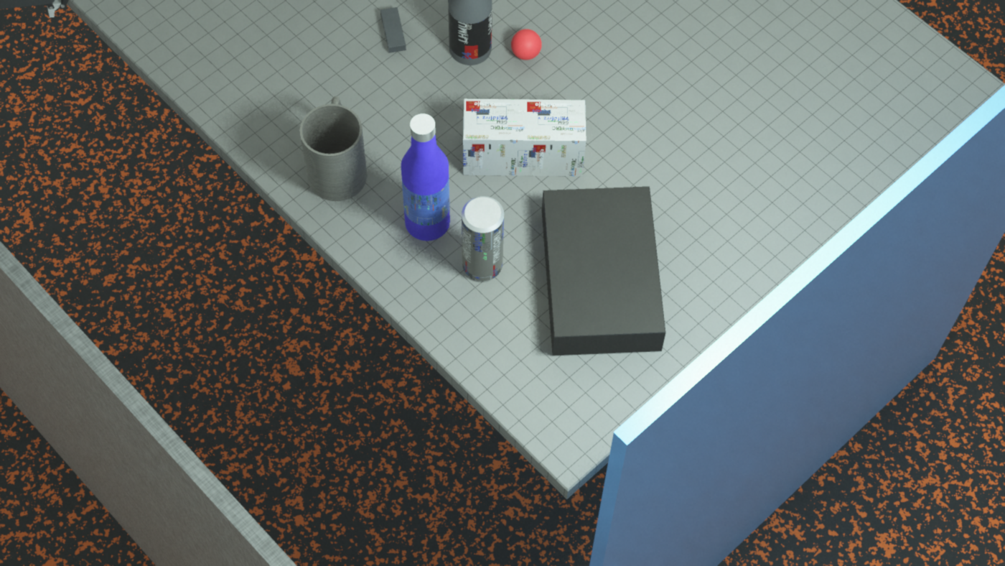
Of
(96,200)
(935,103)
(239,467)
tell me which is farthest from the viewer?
(96,200)

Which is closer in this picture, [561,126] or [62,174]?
[561,126]

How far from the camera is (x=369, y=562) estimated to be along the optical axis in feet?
9.123

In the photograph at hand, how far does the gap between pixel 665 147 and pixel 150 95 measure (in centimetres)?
130.6

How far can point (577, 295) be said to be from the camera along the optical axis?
2.117 meters

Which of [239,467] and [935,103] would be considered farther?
[239,467]

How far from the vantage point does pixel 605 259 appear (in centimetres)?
214.2

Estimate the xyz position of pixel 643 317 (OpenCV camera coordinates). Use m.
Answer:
(0.177, 0.043, 2.103)

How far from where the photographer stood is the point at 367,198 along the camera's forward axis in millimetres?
2243

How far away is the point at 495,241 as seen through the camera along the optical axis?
2.101 metres

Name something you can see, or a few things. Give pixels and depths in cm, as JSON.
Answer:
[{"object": "block", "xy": [393, 29], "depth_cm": 236.0}, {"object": "can", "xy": [482, 238], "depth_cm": 208.2}]

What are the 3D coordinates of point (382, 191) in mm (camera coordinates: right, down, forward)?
(-161, -123, 2249)

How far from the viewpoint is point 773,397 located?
7.066 ft

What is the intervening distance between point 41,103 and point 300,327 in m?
0.706

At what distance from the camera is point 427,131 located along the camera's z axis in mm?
2019

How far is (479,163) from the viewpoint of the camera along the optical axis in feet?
7.337

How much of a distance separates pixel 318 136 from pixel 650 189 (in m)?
0.445

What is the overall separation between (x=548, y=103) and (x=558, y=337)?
33.0cm
